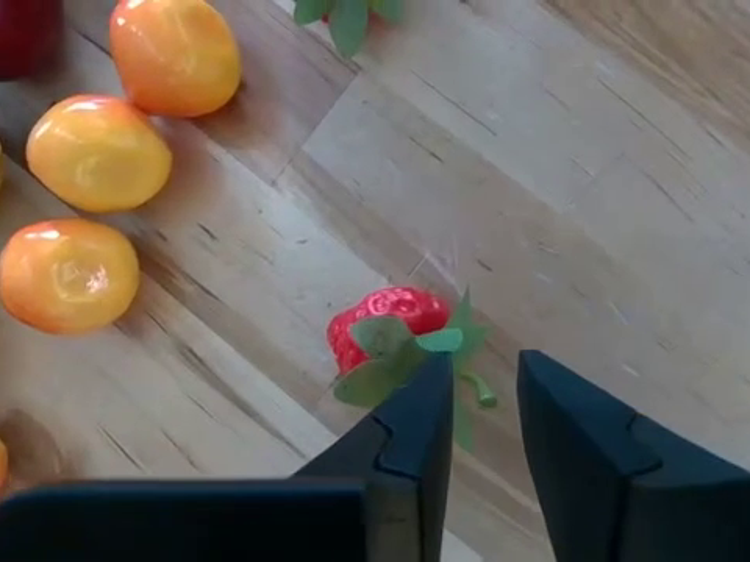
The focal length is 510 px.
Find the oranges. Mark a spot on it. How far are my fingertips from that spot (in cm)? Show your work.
Where the fingertips would meet: pixel (494, 368), depth ~ 10.9 cm
Oranges: pixel (96, 152), depth ~ 12.6 cm
Ahead = object depth - fingertip depth = 12.6 - 10.9 = 1.7 cm
Right of the fingertips ~ -9.9 cm
Down from the fingertips ~ -5.1 cm
Straight-line distance = sqrt(ahead**2 + right**2 + down**2) = sqrt(1.7**2 + (-9.9)**2 + (-5.1)**2) = 11.3 cm
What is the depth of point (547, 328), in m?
0.139
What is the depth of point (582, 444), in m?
0.070
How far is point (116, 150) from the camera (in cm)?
12.8
